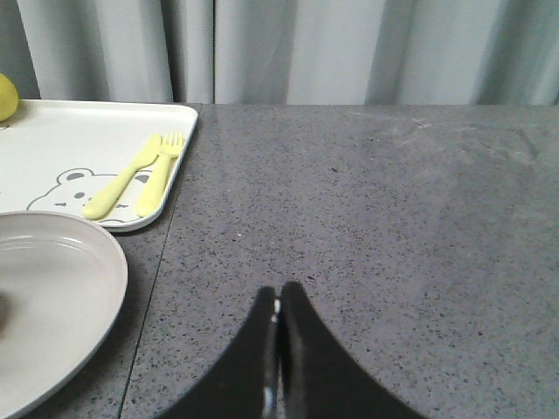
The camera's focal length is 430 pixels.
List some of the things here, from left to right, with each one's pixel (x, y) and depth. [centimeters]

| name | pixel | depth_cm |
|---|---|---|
| white tray | [55, 156] | 48.7 |
| white tray | [64, 278] | 33.8 |
| yellow plastic knife | [106, 198] | 41.5 |
| yellow plastic fork | [173, 143] | 51.0 |

